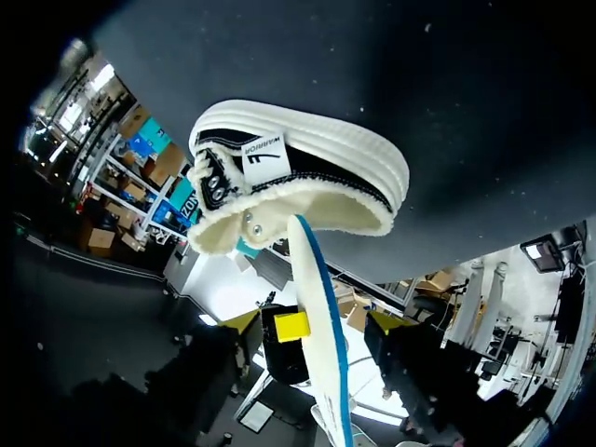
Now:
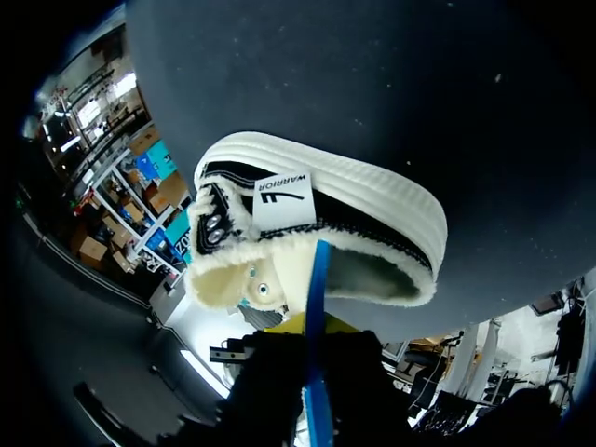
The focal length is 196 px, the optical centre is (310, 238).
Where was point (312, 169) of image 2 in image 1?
[286, 129]
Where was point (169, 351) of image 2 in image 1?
[188, 318]
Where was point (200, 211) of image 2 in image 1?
[201, 175]
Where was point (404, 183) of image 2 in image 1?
[363, 134]
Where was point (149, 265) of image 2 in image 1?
[158, 239]
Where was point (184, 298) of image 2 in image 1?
[197, 262]
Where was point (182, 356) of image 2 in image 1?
[201, 320]
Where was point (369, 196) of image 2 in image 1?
[332, 147]
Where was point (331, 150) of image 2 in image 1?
[302, 109]
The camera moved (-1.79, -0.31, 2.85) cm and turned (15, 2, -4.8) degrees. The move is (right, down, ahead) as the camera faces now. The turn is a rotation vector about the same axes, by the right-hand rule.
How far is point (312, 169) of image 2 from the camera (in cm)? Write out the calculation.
In image 1: (286, 129)
Lens distortion: too large to triangulate
Estimated depth ≈ 11.2 cm
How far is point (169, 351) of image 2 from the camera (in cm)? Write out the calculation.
In image 1: (188, 318)
Lens distortion: too large to triangulate
Estimated depth ≈ 286.5 cm
